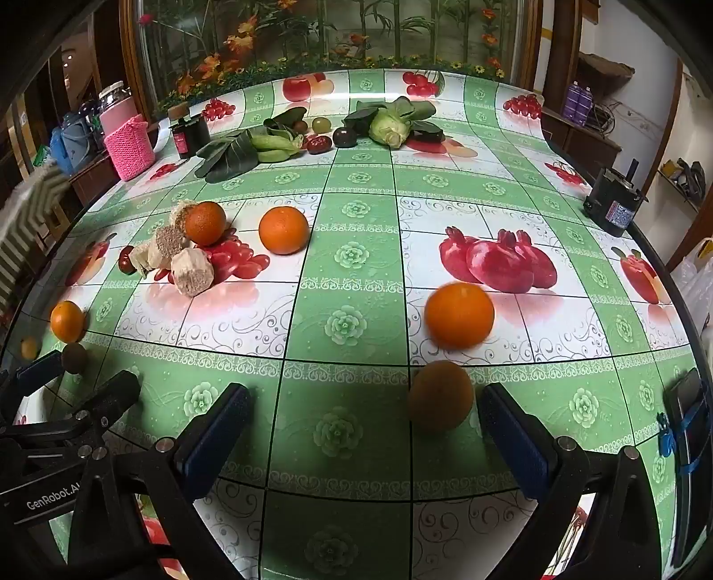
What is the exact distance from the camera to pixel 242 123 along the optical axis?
14.65 inches

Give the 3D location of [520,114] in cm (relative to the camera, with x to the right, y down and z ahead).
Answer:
(28.1, -34.6, 34.2)

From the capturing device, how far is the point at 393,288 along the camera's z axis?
0.149m

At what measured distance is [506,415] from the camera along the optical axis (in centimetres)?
8.4

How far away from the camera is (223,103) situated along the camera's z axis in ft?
1.192

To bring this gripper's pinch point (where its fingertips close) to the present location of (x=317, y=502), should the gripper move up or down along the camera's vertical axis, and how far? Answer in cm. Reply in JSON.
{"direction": "down", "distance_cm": 3.9}

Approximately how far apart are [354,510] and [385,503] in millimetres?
12

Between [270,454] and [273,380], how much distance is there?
34 millimetres

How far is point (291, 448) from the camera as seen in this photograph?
0.328 feet

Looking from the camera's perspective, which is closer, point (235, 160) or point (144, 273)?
point (144, 273)

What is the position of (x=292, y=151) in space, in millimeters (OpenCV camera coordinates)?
(-75, -163, 248)

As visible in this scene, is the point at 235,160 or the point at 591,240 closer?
the point at 591,240

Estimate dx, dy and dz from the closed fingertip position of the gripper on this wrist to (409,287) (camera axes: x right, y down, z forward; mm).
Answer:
(24, -47, 20)

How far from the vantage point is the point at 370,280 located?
6.00 inches

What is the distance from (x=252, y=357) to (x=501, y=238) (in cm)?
17.9

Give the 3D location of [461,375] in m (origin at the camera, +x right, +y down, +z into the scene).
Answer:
(0.038, 0.026, 0.099)

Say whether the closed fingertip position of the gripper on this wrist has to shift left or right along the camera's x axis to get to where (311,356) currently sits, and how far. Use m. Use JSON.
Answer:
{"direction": "left", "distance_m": 0.025}

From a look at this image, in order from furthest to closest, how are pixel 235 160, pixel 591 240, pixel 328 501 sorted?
pixel 235 160 > pixel 591 240 > pixel 328 501

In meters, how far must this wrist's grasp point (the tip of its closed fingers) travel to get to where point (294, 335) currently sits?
0.042

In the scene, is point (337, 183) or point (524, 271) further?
point (337, 183)

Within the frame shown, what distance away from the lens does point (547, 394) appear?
0.361 feet

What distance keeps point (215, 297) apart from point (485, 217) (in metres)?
0.199

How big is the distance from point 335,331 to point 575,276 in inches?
6.91

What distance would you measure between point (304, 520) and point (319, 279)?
0.400ft

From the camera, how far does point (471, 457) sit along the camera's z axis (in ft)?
0.315

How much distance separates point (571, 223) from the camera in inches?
7.85

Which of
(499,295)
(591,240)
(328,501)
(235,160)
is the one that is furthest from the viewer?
(235,160)
